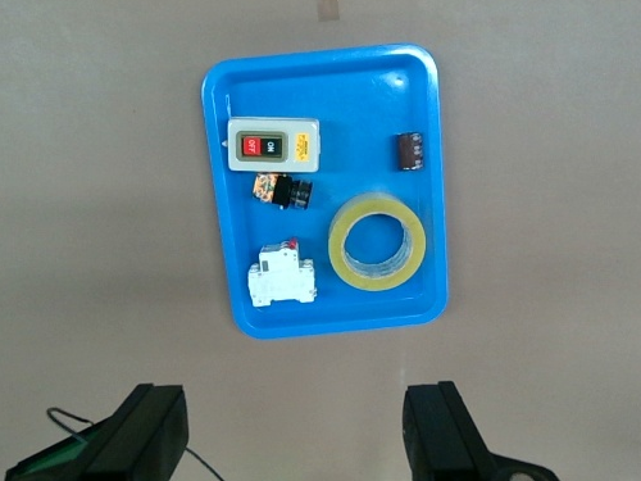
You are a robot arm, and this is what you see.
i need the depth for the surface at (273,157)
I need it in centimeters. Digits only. 54.3
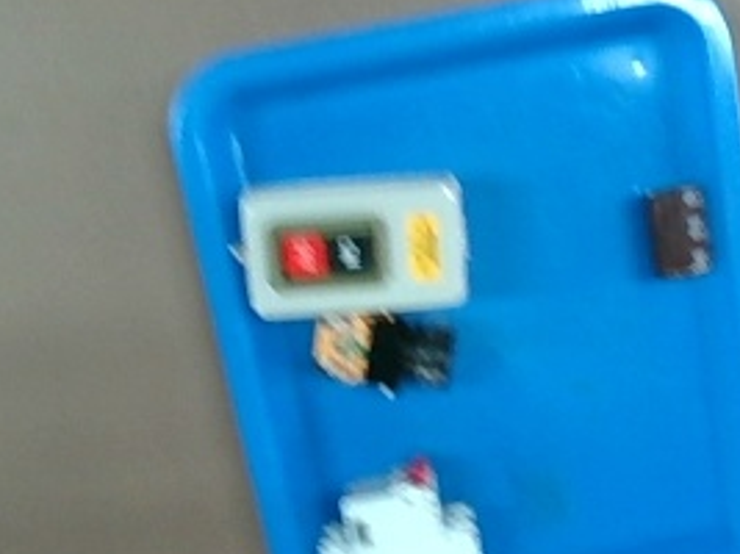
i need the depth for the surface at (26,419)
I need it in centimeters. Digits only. 57.1
